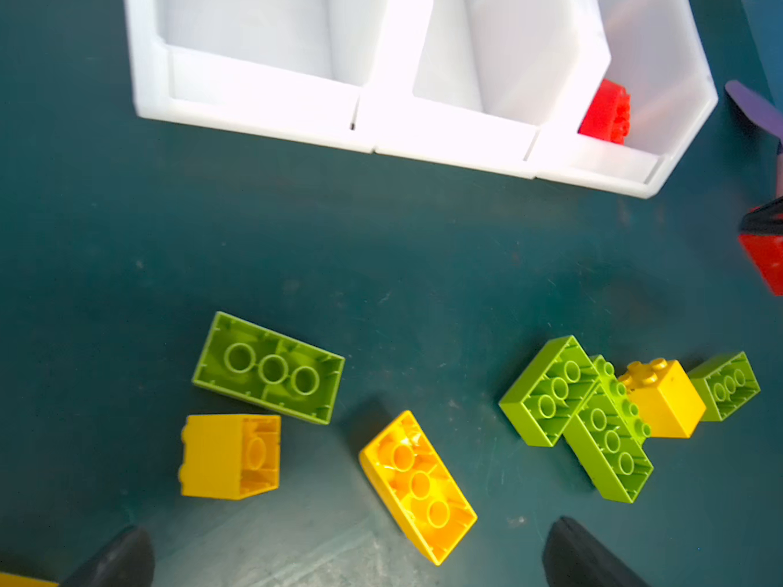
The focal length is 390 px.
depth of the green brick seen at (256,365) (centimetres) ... 18.4
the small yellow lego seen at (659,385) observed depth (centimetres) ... 26.0
